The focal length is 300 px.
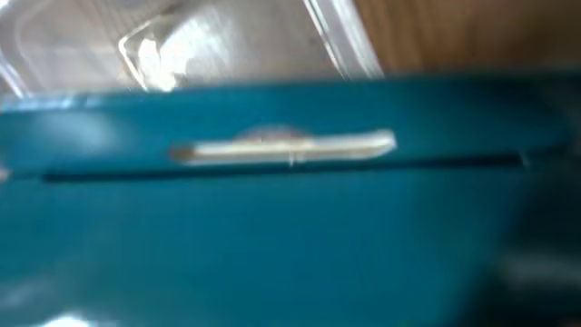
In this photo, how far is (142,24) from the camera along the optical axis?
0.810 ft

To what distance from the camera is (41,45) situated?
260mm

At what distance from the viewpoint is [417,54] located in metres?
0.237

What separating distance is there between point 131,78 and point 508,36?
31.5cm

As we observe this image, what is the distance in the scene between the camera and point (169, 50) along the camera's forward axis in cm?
25.2

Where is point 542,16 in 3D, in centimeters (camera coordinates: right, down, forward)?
(19.2, -11.0, 22.1)

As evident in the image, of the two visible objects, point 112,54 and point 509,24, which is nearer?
point 509,24

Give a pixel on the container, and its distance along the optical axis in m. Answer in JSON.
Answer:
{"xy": [227, 36], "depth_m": 0.244}

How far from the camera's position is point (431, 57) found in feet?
0.776

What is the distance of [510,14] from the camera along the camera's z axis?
0.222 meters

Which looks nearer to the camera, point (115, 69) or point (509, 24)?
point (509, 24)

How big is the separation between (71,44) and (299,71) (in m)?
0.202

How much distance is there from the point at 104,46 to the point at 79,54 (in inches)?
1.04

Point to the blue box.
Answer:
[290, 236]

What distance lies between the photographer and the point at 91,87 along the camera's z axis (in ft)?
0.880

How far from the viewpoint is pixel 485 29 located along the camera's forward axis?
0.227 metres

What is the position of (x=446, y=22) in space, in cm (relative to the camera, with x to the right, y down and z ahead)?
(12.3, -10.9, 22.8)
